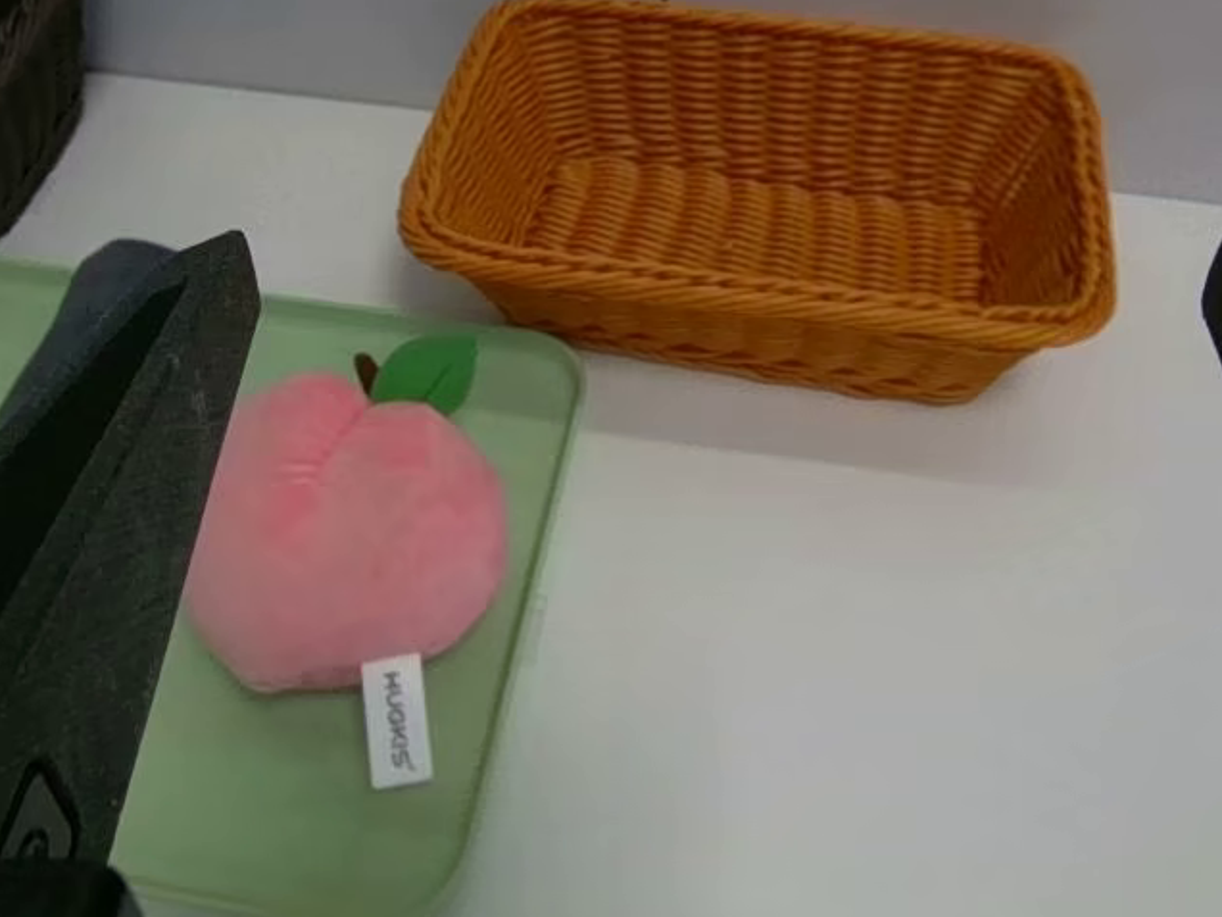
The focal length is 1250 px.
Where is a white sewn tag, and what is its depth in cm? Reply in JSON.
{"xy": [391, 675], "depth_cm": 42.6}
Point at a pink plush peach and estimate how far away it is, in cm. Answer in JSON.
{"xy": [348, 560], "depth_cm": 42.0}
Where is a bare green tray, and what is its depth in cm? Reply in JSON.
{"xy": [264, 839], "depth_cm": 42.9}
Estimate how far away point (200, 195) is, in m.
0.66
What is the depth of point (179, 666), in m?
0.47
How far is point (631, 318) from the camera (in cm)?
54.2
